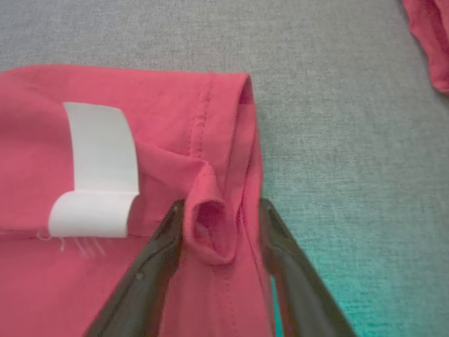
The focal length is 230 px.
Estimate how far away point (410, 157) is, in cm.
10.3
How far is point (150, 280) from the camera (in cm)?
6.9
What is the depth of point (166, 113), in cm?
10.3
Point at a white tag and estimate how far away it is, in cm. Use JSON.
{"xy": [100, 169], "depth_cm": 9.6}
